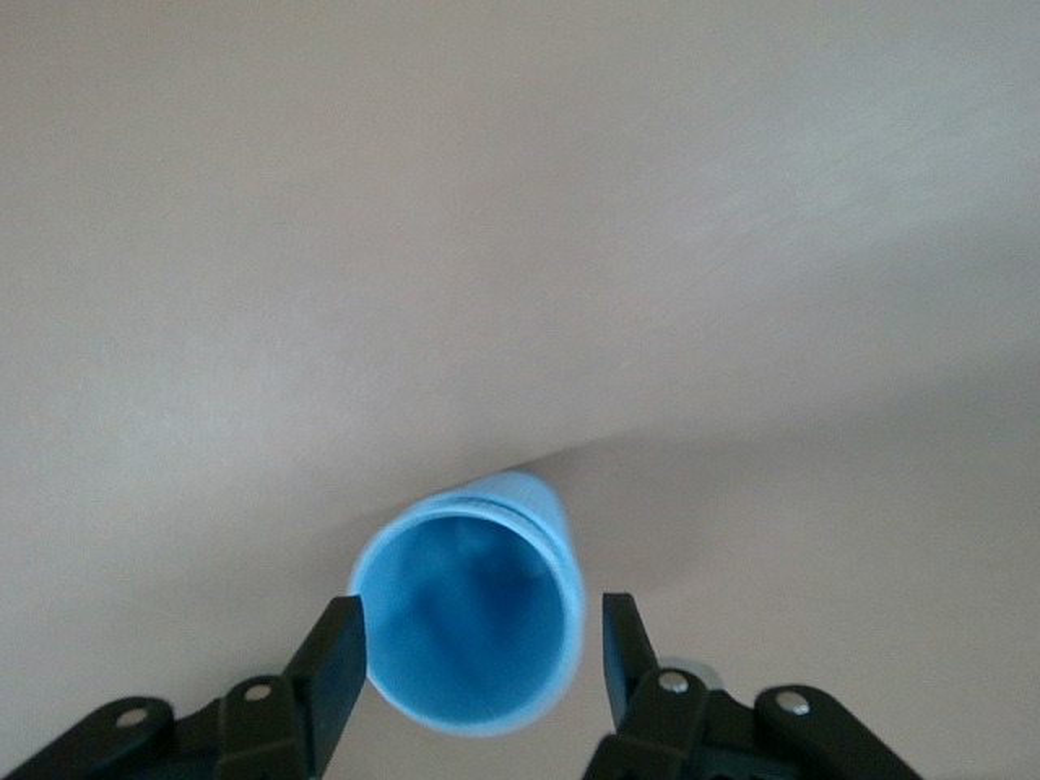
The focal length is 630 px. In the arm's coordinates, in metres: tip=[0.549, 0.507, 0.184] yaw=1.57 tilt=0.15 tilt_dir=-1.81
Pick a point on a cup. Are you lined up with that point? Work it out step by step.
Cup: pixel (472, 589)
Going straight down, the gripper lands at: (527, 525)
Offset right in the picture ≈ -0.036 m
Offset up in the picture ≈ -0.048 m
Picture right, in the arm's axes = (cos(yaw), sin(yaw)) = (cos(1.57), sin(1.57)) = (0.001, 1.000)
Picture up, in the arm's axes = (-sin(yaw), cos(yaw)) = (-1.000, 0.001)
Move = offset right × picture right + offset up × picture up = -0.036 × (0.001, 1.000) + (-0.048) × (-1.000, 0.001) = (0.048, -0.036) m
Target = tip + move = (0.549, 0.507) + (0.048, -0.036) = (0.597, 0.471) m
Distance to move = √(0.048² + (-0.036)²) = 0.060 m
Lined up (within 0.02 m)? 0.060 ≥ 0.02, so no
